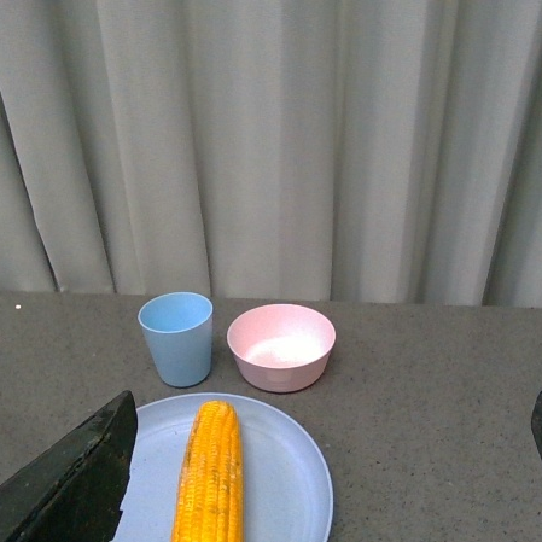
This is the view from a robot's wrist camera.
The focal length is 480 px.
Distance from the end of the fingers to the corn seen at <210, 482>, please. (in cm) -> I'd put it at 29.3 centimeters.
